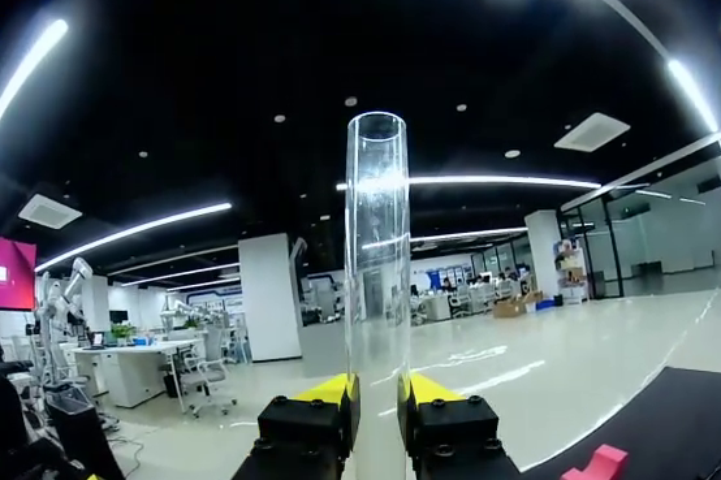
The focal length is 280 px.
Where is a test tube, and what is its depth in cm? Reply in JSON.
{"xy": [375, 167], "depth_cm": 9.8}
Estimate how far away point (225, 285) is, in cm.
542.7
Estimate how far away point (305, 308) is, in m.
5.372
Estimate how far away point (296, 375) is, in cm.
366.3
